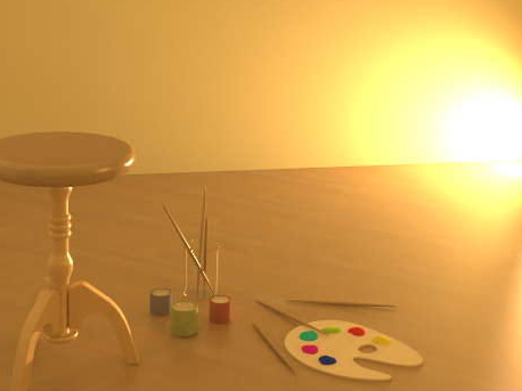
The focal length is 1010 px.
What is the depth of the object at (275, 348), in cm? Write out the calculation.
Opposite edges: (253, 325), (297, 373)
Actual size ~ 17.2 cm
Size in the image = sqrt((297 - 253)**2 + (373 - 325)**2) = 65 px
Distance from the camera = focal length * actual size / size in the image = 1010 * 17.2 / 65 = 267.3 cm
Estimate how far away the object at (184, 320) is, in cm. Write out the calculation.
Opposite edges: (184, 300), (184, 336)
Actual size ~ 9.7 cm
Size in the image = 336 - 300 = 36 px
Distance from the camera = focal length * actual size / size in the image = 1010 * 9.7 / 36 = 272.1 cm
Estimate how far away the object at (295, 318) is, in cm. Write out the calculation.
Opposite edges: (256, 301), (336, 332)
Actual size ~ 24.0 cm
Size in the image = sqrt((336 - 256)**2 + (332 - 301)**2) = 86 px
Distance from the camera = focal length * actual size / size in the image = 1010 * 24.0 / 86 = 281.9 cm
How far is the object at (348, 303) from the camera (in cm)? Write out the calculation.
Opposite edges: (288, 300), (394, 306)
Actual size ~ 30.9 cm
Size in the image = sqrt((394 - 288)**2 + (306 - 300)**2) = 106 px
Distance from the camera = focal length * actual size / size in the image = 1010 * 30.9 / 106 = 294.4 cm
